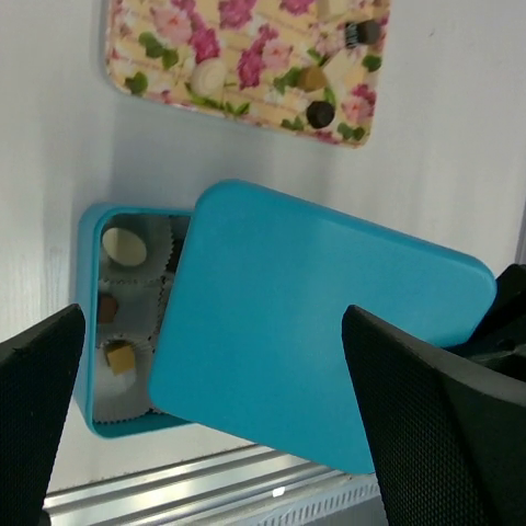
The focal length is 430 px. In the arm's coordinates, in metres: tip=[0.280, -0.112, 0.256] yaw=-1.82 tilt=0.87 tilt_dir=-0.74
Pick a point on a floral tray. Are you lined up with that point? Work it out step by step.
Floral tray: at (263, 38)
Where the gripper would land, going straight down: (84, 259)
Gap right in the picture ≈ 0.178 m
Gap up in the picture ≈ 0.196 m
Picture right, in the arm's axes = (cos(yaw), sin(yaw)) = (cos(-1.82), sin(-1.82)) = (-0.247, -0.969)
Picture up, in the arm's axes = (-sin(yaw), cos(yaw)) = (0.969, -0.247)
Move = gap right * picture right + gap up * picture up = 0.178 * (-0.247, -0.969) + 0.196 * (0.969, -0.247) = (0.146, -0.221) m
Goal = tip + move = (0.280, -0.112) + (0.146, -0.221) = (0.426, -0.333) m
Distance to move = sqrt(0.146^2 + (-0.221)^2) = 0.265 m
Lined up (within 0.02 m)? 0.265 >= 0.02, so no
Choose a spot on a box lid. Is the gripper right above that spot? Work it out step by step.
Box lid: at (249, 366)
Where the gripper would land, going straight down: (84, 259)
Gap right in the picture ≈ 0.075 m
Gap up in the picture ≈ -0.061 m
Picture right, in the arm's axes = (cos(yaw), sin(yaw)) = (cos(-1.82), sin(-1.82)) = (-0.247, -0.969)
Picture up, in the arm's axes = (-sin(yaw), cos(yaw)) = (0.969, -0.247)
Move = gap right * picture right + gap up * picture up = 0.075 * (-0.247, -0.969) + (-0.061) * (0.969, -0.247) = (-0.078, -0.058) m
Goal = tip + move = (0.280, -0.112) + (-0.078, -0.058) = (0.202, -0.170) m
Distance to move = sqrt((-0.078)^2 + (-0.058)^2) = 0.097 m
Lined up (within 0.02 m)? 0.097 >= 0.02, so no
